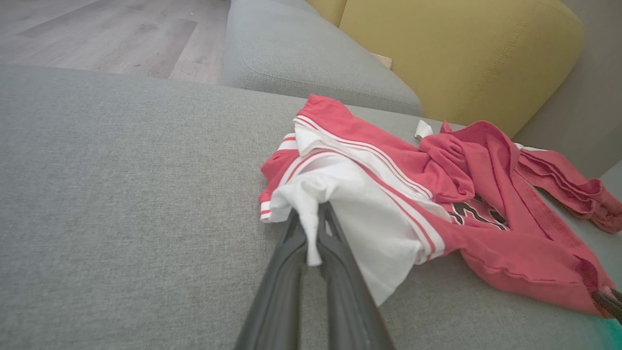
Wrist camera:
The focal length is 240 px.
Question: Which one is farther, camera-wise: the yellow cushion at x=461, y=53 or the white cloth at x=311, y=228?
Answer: the yellow cushion

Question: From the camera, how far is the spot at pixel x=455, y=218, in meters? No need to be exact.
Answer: ~0.22 meters

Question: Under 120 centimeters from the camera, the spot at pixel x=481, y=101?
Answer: yes

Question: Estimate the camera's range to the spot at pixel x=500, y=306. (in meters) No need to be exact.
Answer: ~0.19 meters

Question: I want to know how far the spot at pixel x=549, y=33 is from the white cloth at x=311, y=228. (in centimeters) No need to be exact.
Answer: ~83 centimeters

